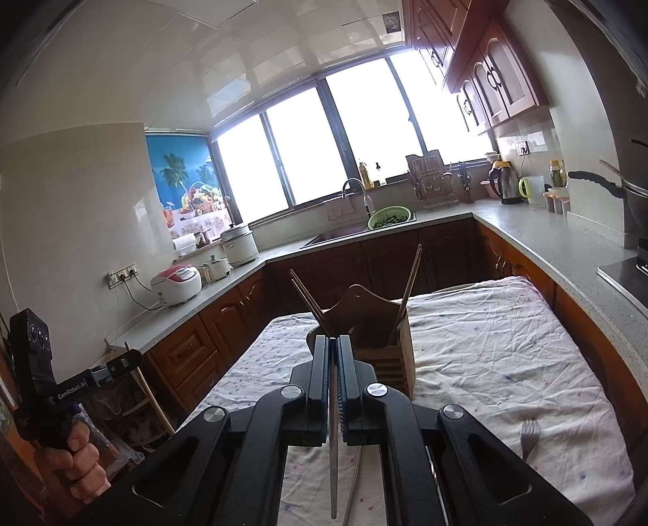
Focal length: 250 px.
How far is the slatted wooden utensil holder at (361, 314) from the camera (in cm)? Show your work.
True size ~ 16.5 cm
Opposite edges: (341, 296), (414, 368)
Size in pixels = sqrt((414 - 341)**2 + (368 - 296)**2) = 103 px
Depth = focal length * true size / size in pixels = 250 * 16.5 / 103 = 40.0 cm
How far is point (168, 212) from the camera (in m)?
1.733
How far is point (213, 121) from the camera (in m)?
2.065
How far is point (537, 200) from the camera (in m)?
0.907
